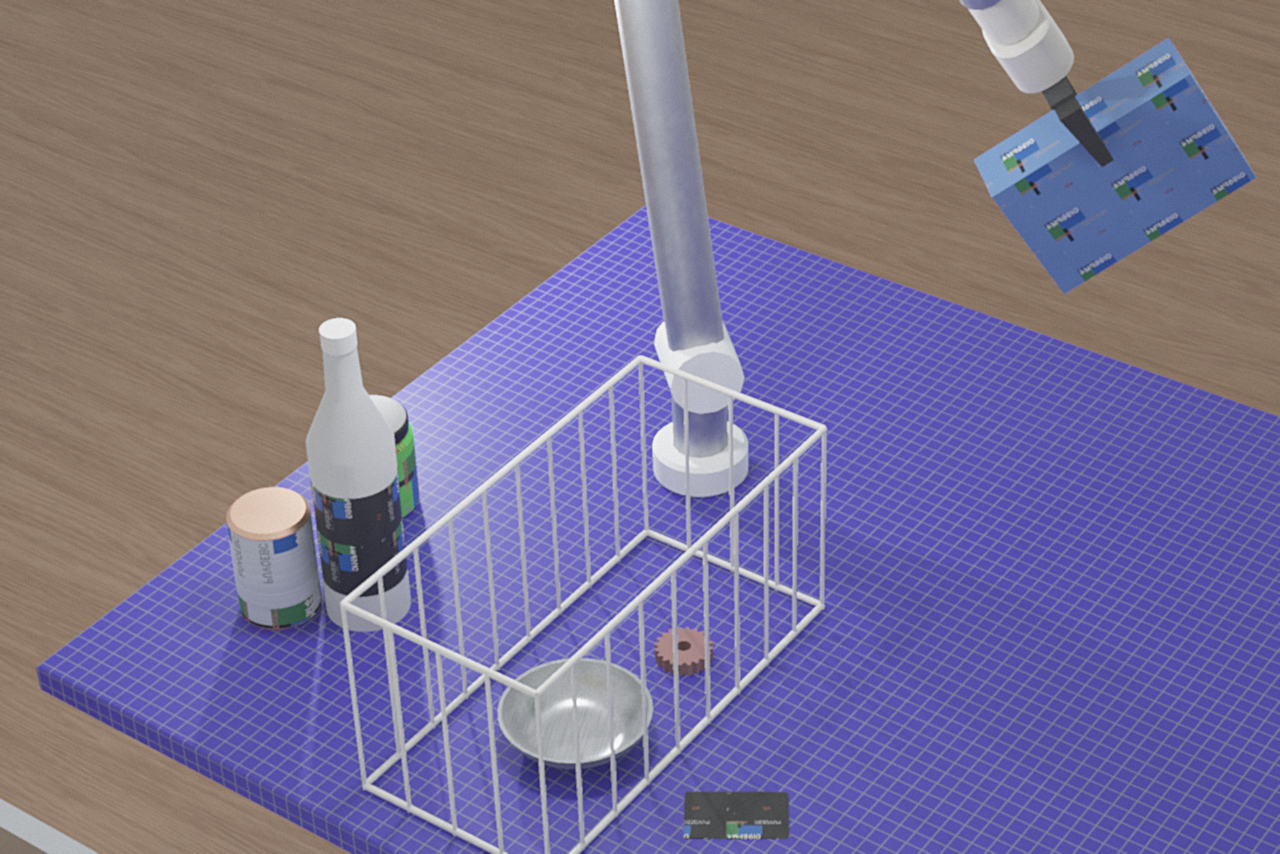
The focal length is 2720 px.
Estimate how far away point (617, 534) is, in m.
2.480
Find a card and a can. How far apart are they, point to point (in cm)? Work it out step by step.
Card: pixel (736, 815), depth: about 222.7 cm
Can: pixel (274, 558), depth: about 238.2 cm
Difference across the image: about 44.7 cm
Depth difference = 238.2 - 222.7 = 15.5 cm
Total distance = sqrt(difference across the image^2 + depth difference^2) = sqrt(44.7^2 + 15.5^2) = 47.3 cm
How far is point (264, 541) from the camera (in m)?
2.370
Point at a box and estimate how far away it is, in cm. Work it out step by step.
Location: (1131, 190)
Edges: (1017, 229), (1212, 107)
Span in pixels = sqrt((1212 - 1017)^2 + (229 - 107)^2) = 230 px
True span: about 20.5 cm
Distance = focal length * true span / span in pixels = 2720 * 20.5 / 230 = 242.4 cm
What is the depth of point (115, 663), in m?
2.404
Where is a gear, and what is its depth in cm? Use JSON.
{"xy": [686, 651], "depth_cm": 237.5}
